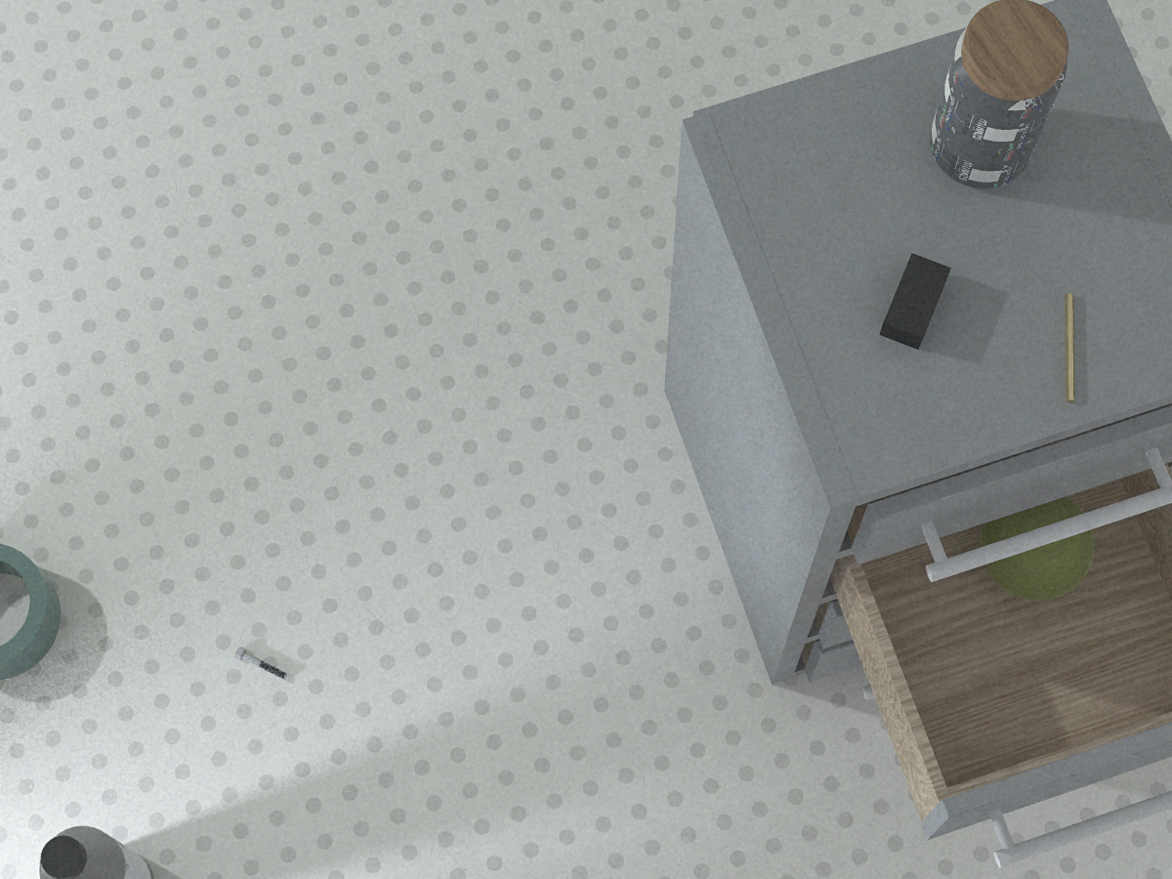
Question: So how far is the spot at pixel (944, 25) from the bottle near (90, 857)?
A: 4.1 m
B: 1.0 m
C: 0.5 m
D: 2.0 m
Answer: B

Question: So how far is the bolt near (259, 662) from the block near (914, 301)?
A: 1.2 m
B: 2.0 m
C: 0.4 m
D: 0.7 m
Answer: D

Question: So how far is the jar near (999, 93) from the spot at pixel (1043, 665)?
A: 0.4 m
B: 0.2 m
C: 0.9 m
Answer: A

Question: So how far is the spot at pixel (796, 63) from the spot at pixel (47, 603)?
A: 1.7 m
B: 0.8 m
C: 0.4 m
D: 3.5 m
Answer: B

